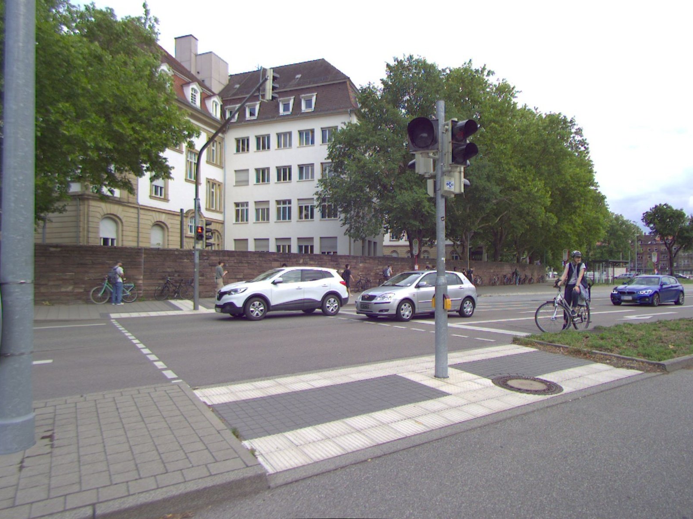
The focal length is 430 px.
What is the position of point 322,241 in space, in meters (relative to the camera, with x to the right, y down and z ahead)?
(-2.16, -1.57, 38.91)

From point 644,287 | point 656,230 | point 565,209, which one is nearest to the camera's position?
point 644,287

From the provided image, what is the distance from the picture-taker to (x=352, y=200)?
1263 inches

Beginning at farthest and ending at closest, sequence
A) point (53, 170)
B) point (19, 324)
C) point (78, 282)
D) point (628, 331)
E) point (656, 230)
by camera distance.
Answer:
1. point (656, 230)
2. point (78, 282)
3. point (53, 170)
4. point (628, 331)
5. point (19, 324)

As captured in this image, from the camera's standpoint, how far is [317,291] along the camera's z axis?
13.9 meters

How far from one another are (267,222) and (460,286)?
29.6m

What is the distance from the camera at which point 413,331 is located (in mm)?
9361

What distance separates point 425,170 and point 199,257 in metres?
16.8

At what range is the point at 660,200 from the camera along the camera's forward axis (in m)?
62.4

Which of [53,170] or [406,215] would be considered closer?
[53,170]

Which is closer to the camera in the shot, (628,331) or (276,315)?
(628,331)

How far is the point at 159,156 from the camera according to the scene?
55.3 ft

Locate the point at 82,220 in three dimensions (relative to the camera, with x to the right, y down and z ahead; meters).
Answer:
(-17.55, -2.46, 28.16)

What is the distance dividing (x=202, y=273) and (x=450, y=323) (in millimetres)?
13653

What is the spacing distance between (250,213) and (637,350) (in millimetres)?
37516

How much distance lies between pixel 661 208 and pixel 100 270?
71851 mm

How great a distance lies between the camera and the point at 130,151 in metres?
17.0

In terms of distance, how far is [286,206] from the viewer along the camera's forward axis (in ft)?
140

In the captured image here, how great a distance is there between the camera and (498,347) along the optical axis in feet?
23.8

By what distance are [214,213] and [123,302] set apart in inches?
1015

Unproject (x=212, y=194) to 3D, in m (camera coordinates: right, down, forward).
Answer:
(-13.15, -6.13, 41.56)

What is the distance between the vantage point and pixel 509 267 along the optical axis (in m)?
44.9

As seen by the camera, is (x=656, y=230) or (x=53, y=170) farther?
(x=656, y=230)
